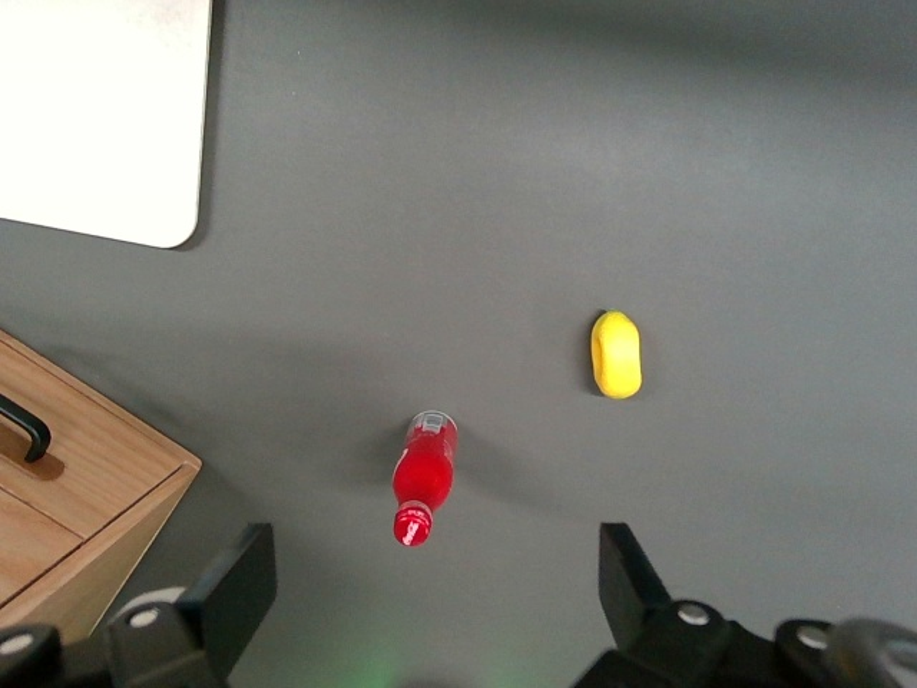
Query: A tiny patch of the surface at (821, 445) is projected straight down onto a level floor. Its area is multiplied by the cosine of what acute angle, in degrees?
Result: 0 deg.
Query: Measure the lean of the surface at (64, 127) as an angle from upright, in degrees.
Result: 90 deg.
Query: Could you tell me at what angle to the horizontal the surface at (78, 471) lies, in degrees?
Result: 90 deg.
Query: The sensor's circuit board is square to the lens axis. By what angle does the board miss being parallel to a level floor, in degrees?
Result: 13 deg.
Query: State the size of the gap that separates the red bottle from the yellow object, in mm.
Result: 146 mm.
